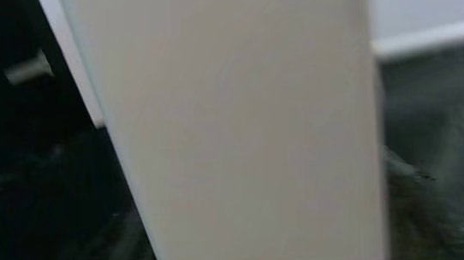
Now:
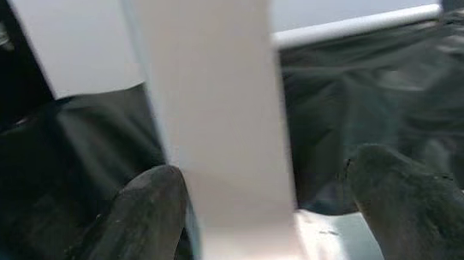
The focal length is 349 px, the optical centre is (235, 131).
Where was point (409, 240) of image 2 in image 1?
on the gripper
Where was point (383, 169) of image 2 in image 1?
on the gripper
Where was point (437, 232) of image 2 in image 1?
on the gripper
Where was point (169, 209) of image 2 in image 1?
on the gripper
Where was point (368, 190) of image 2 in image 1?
on the gripper
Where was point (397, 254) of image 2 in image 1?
on the gripper
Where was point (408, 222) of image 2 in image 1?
on the gripper
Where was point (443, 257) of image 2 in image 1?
on the gripper
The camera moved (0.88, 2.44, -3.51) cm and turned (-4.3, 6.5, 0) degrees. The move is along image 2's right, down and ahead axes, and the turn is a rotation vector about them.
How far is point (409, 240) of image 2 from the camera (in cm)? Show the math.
Same point in image 1: it moves with the camera, so can't triangulate
Depth by eye ≈ 7.3 cm
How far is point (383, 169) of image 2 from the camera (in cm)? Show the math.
Same point in image 1: it moves with the camera, so can't triangulate
Depth by eye ≈ 8.4 cm
